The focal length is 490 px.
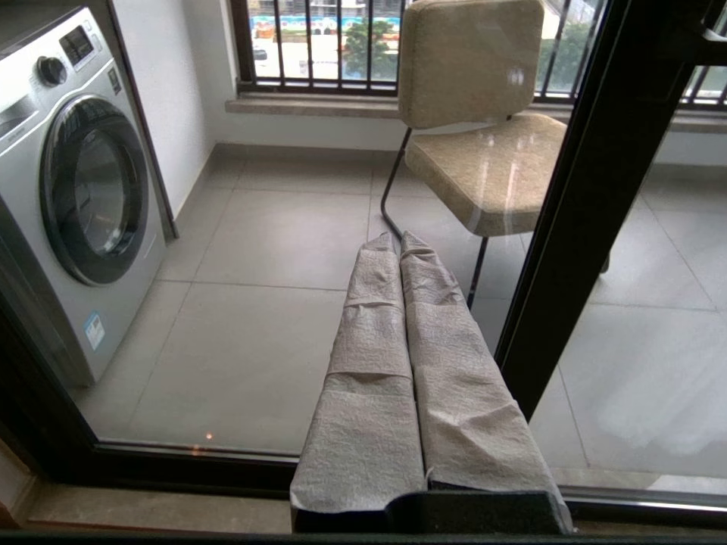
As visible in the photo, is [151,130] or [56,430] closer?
[56,430]

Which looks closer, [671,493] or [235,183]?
[671,493]

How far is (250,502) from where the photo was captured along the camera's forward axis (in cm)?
106.0

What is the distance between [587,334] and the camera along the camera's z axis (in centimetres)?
142.6

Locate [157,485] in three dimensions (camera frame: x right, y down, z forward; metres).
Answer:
(-0.446, 0.465, 1.063)

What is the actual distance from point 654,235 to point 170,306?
1615mm

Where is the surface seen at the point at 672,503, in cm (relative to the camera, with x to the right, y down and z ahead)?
(65.0, 48.7, 103.6)

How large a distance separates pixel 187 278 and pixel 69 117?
2.028ft

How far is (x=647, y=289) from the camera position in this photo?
1.550 meters

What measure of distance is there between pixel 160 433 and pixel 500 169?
1.127 m

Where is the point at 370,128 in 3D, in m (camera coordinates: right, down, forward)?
(0.030, -0.543, 1.897)

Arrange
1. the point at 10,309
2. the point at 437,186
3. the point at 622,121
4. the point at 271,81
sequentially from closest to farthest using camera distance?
the point at 622,121 < the point at 10,309 < the point at 437,186 < the point at 271,81

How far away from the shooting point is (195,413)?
1.234 m

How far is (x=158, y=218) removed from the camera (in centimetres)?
149.3

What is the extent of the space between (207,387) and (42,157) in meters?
0.656

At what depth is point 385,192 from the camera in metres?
1.755

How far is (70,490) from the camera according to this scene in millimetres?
1051

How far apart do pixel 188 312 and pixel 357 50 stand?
111.7 centimetres

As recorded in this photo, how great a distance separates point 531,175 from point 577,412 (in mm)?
640

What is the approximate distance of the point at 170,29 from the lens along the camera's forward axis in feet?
5.160

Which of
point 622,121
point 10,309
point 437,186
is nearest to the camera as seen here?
point 622,121

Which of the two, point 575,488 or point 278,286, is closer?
point 575,488

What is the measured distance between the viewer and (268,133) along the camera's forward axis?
6.375ft
